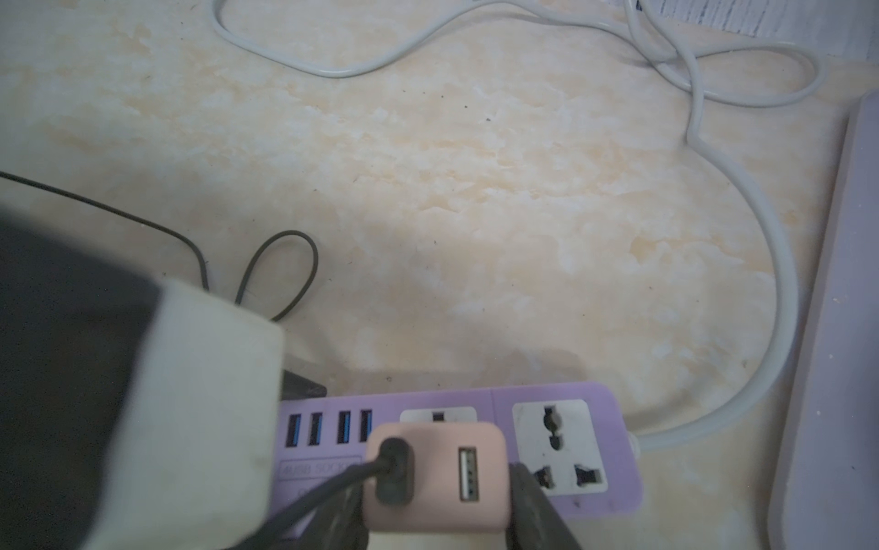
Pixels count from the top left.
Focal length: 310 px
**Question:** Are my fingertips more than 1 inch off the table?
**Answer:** Yep

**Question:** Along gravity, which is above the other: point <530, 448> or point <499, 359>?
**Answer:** It's point <530, 448>.

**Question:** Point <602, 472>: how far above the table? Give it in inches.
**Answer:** It's 1.4 inches up.

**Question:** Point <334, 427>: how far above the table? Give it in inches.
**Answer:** It's 1.2 inches up.

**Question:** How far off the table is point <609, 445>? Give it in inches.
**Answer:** It's 1.4 inches up.

